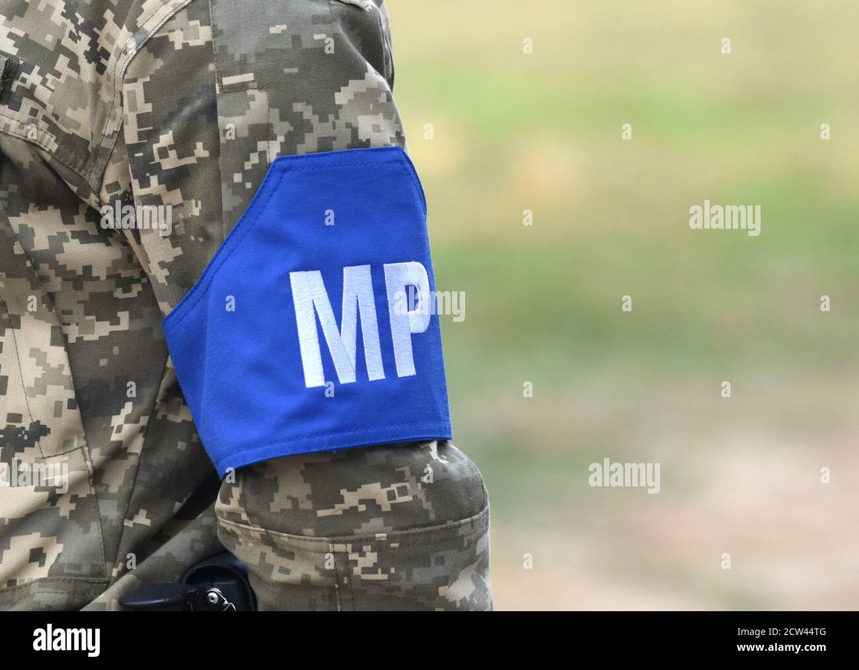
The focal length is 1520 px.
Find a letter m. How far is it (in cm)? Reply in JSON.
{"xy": [334, 335], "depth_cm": 87.5}
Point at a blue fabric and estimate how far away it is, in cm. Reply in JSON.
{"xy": [269, 301], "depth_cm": 87.1}
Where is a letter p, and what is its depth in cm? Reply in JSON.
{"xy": [409, 317], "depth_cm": 89.8}
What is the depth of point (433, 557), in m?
0.893
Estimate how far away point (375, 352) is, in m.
0.883
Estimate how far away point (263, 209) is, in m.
0.879
